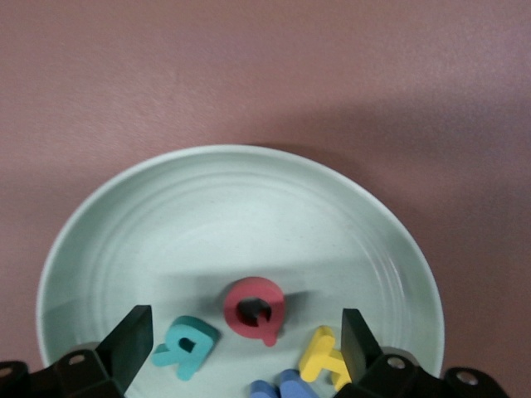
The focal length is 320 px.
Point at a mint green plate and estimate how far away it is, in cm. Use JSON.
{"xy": [194, 220], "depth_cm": 16.7}
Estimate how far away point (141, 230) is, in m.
0.168
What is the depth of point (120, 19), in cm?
15.3
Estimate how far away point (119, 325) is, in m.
0.128
